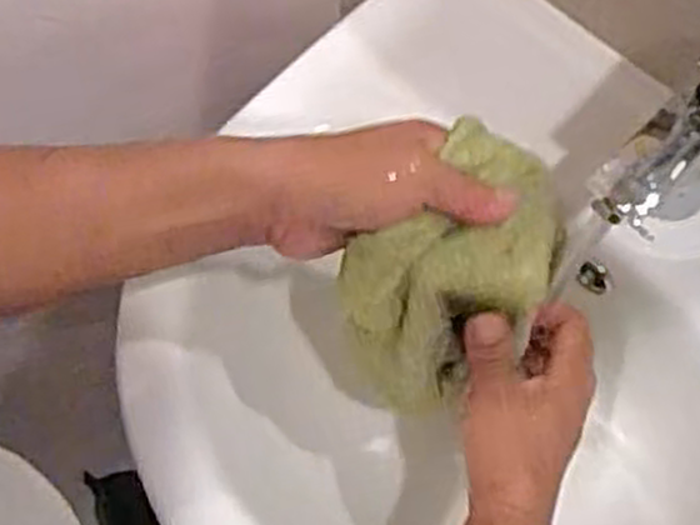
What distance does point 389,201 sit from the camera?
0.410 meters

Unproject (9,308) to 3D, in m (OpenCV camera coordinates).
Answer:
(-0.145, 0.019, 0.423)

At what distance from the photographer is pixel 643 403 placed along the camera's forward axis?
63.2 cm

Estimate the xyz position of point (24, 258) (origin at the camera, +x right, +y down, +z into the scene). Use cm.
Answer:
(-13.4, -0.2, 41.0)

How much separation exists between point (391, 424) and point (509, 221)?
25.1cm

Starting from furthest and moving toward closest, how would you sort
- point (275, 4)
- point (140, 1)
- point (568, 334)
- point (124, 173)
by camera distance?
point (275, 4), point (140, 1), point (568, 334), point (124, 173)

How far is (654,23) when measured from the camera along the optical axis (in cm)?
56.3

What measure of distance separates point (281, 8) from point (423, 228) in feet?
1.099

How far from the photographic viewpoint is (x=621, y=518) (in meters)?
0.588

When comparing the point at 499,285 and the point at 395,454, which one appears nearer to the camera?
the point at 499,285

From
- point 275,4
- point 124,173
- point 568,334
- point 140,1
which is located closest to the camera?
point 124,173

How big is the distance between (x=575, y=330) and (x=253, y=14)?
33.0 cm

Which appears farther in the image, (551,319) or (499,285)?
(551,319)

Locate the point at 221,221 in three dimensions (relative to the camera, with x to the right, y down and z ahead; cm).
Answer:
(-5.3, -1.7, 41.2)

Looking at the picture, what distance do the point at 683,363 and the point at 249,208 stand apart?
340 millimetres

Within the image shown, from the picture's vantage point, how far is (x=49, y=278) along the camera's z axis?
1.363 feet

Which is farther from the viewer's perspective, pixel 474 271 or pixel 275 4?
pixel 275 4

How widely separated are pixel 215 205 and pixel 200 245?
0.022 meters

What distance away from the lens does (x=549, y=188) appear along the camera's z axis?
0.442 meters

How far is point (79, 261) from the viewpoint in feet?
1.355

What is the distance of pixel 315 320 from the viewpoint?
644 mm

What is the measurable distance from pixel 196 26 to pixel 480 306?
12.40 inches

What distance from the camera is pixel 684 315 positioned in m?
0.543
